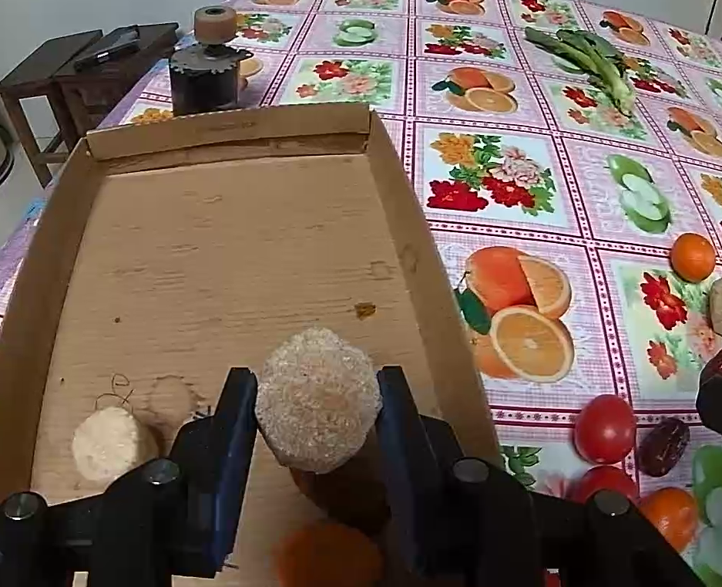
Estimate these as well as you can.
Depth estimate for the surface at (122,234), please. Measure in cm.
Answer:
It's about 26.7 cm away.
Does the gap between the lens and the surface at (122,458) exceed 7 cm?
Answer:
Yes
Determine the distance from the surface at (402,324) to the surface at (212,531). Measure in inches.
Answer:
Roughly 7.0 in in a straight line.
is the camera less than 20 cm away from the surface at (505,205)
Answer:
No
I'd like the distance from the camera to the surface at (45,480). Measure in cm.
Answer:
The camera is 17.2 cm from the surface at (45,480).
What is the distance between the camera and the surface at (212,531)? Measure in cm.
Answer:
Maybe 7.0 cm.
